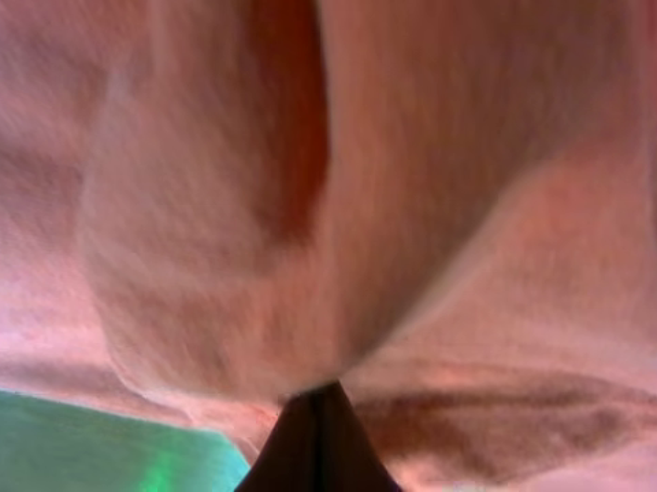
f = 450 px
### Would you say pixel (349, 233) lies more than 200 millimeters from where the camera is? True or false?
false

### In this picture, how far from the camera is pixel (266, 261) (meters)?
Close to 0.069 meters.

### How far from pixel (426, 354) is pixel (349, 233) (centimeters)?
Straight line: 3.6 centimeters.

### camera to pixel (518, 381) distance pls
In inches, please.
Estimated at 3.8 inches.

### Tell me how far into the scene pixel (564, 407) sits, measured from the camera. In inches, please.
The camera is 4.0 inches from pixel (564, 407).

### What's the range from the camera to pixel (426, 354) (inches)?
It's about 3.4 inches away.

